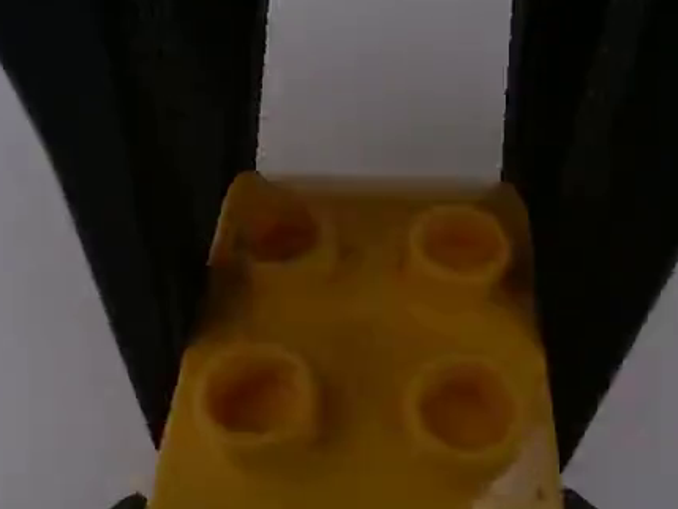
<question>How far does the camera sit from the point at (365, 272) in cm? Just the number.</question>
<answer>5.4</answer>
<question>What's the spatial distance between the point at (228, 304) and the point at (441, 76) in cm? Just the number.</question>
<answer>13.2</answer>
<question>Kindly provide the distance between the point at (609, 120) and the point at (242, 222). In cm, please. Just the number.</question>
<answer>3.4</answer>
<question>What distance separates the point at (468, 106) from the point at (365, 272) in cm? Just the number.</question>
<answer>11.8</answer>
<question>Is distance camera to the point at (609, 120) smaller than 8 cm? Reply YES or NO.</question>
<answer>YES</answer>
